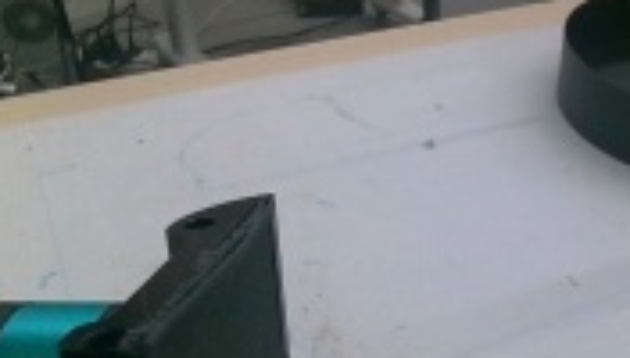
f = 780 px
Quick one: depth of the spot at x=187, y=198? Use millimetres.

I'd estimate 307 millimetres.

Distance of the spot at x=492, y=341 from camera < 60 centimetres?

yes

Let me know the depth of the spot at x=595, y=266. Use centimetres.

Around 25.0 centimetres.

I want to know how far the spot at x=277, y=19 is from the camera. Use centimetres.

That's 219.8 centimetres.

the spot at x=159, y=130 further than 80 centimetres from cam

no

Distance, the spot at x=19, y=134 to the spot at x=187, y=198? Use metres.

Around 0.093 metres, point to point.

